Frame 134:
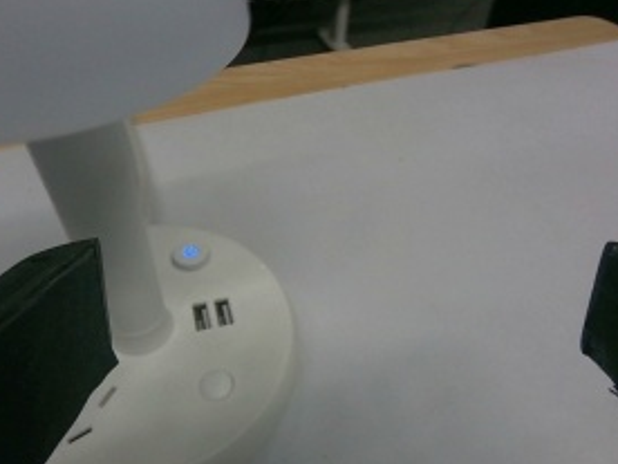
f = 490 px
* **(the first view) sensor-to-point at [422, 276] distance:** 24.9 cm
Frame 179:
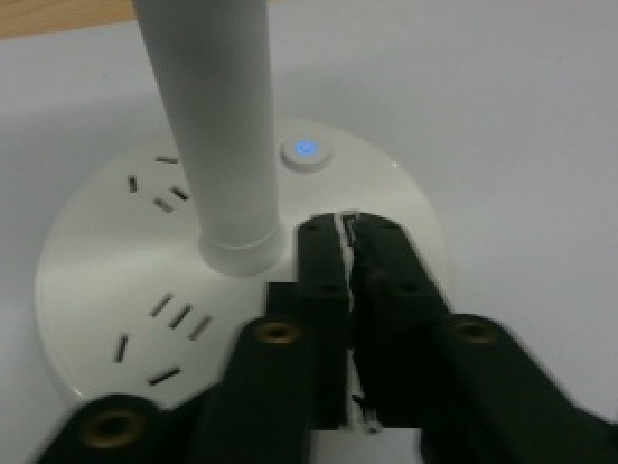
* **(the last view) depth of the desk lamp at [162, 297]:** 12.6 cm
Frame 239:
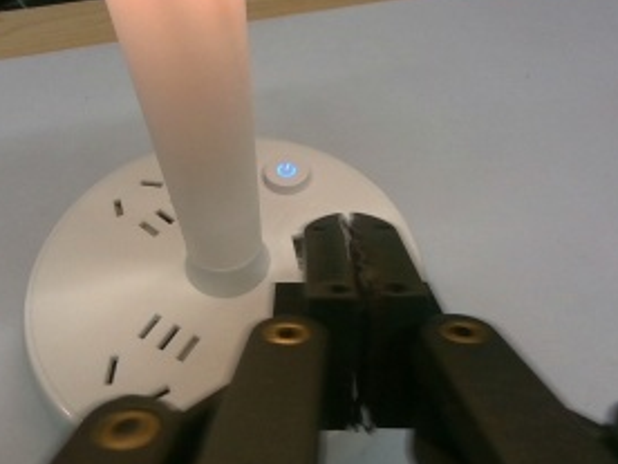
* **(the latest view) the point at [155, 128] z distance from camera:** 9.1 cm
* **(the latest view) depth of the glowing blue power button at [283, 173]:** 16.3 cm
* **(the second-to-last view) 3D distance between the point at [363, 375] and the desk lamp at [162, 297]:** 6.3 cm
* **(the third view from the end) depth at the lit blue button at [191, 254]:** 20.7 cm
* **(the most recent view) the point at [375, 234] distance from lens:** 11.6 cm
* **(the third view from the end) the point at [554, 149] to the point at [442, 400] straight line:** 21.9 cm
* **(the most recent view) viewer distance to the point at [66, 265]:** 14.1 cm
